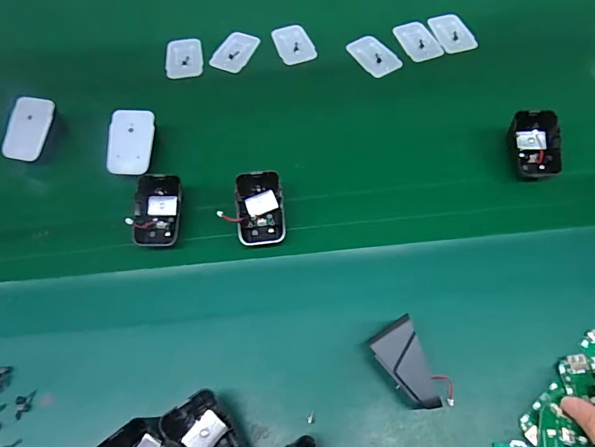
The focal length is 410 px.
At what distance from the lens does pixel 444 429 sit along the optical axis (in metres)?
0.32

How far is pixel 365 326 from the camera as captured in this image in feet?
1.18

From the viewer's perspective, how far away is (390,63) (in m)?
0.52

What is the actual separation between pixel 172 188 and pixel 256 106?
0.17 metres

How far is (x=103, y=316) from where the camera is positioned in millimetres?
362

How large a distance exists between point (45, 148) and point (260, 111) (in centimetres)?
24.5

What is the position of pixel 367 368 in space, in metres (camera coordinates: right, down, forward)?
(0.058, 0.120, 0.341)

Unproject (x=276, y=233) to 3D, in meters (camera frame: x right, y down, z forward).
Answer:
(-0.020, 0.010, 0.403)

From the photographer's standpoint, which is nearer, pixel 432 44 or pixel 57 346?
pixel 57 346

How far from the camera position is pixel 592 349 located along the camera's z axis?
33.9 cm

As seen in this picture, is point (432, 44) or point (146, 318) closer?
point (146, 318)

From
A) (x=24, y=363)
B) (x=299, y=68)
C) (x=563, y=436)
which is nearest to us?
(x=563, y=436)

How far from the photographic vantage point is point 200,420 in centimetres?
30.7

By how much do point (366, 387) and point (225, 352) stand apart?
0.404 ft

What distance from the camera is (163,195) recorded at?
1.336 feet

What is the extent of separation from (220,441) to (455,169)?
0.41 metres

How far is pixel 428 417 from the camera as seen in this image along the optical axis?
32.0 cm

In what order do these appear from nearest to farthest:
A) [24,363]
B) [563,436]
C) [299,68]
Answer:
1. [563,436]
2. [24,363]
3. [299,68]

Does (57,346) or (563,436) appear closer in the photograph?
(563,436)

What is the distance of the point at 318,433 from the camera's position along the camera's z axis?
322 millimetres

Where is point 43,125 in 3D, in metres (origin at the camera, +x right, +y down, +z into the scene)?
(-0.276, -0.107, 0.450)

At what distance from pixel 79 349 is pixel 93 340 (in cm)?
1.3

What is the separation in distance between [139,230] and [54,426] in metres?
0.17
